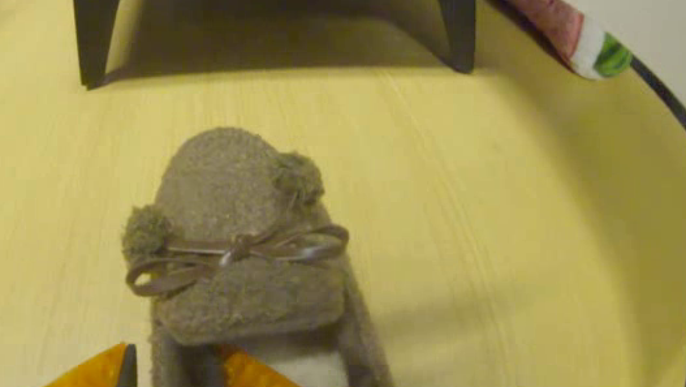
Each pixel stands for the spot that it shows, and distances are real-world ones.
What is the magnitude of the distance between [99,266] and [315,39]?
304 millimetres

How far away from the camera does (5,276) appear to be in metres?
0.18

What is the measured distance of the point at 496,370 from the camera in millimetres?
203

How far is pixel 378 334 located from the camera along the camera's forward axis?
20.4cm

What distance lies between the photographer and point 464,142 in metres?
0.32

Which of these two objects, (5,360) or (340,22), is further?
(340,22)

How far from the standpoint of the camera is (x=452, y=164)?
297 millimetres

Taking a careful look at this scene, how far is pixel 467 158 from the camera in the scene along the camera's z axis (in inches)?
12.00

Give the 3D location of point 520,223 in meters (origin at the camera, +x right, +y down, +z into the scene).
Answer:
(0.123, 0.022, 0.272)

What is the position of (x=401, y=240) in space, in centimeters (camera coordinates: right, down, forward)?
(3.5, 3.0, 24.6)

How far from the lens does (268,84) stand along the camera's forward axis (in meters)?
0.33

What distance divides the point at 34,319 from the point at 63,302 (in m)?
0.02

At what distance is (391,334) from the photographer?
206mm

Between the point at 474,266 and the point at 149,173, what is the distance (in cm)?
21.4

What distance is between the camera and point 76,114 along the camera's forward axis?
0.28m

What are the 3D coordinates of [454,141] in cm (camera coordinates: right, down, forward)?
(8.7, -4.2, 31.4)

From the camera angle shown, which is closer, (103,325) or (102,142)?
(103,325)

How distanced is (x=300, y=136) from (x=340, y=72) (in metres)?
0.10

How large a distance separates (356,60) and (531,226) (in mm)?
219

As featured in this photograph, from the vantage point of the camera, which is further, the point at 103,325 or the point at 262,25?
the point at 262,25

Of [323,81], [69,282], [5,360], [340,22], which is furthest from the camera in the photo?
[340,22]

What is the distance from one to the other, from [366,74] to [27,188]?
0.29 metres

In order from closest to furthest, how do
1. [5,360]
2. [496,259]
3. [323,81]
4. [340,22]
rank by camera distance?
[5,360], [496,259], [323,81], [340,22]
